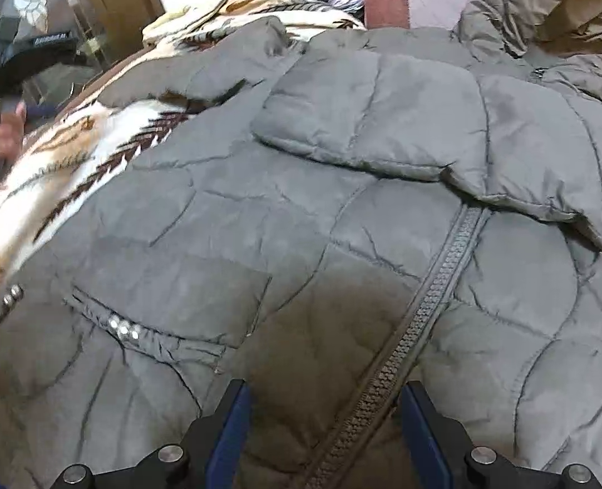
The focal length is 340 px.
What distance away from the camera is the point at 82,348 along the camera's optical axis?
0.150m

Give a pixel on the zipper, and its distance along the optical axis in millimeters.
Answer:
[424, 307], 132 millimeters

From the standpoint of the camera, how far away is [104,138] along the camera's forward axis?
1.225ft

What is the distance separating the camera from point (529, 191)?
143mm

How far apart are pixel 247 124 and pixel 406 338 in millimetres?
196

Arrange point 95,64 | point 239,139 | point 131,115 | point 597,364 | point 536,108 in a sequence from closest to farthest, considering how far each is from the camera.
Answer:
point 597,364, point 536,108, point 239,139, point 131,115, point 95,64

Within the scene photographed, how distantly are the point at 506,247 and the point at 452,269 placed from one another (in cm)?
3.2

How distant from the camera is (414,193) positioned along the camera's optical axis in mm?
173

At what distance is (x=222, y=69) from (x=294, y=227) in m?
0.228

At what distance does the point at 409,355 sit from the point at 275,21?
1.322 ft

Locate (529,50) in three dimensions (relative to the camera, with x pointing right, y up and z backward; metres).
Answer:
(0.248, 0.236, -0.279)

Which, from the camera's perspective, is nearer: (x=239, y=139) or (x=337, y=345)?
(x=337, y=345)

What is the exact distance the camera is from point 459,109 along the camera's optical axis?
160 millimetres

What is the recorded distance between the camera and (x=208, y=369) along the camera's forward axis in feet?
0.428

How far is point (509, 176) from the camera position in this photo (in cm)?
14.9

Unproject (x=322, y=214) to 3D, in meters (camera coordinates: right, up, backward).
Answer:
(0.011, 0.015, -0.174)

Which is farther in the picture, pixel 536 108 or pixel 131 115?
pixel 131 115

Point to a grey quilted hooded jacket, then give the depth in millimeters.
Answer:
(525, 305), 121 millimeters

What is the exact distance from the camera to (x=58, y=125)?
1.744 feet
